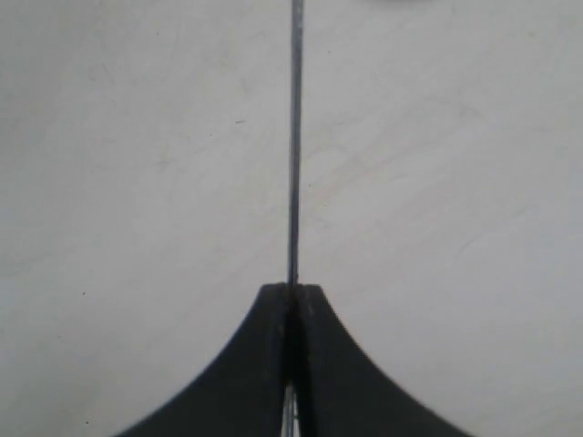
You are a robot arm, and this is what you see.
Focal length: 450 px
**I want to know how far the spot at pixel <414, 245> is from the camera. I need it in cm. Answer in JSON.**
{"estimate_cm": 20.8}

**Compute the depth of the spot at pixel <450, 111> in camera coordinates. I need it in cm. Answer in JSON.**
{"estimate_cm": 18.7}

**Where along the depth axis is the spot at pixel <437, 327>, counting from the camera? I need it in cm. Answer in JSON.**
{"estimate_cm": 21.8}

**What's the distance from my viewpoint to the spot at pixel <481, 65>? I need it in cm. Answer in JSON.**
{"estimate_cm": 17.9}

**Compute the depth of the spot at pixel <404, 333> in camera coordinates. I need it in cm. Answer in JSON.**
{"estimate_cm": 22.3}

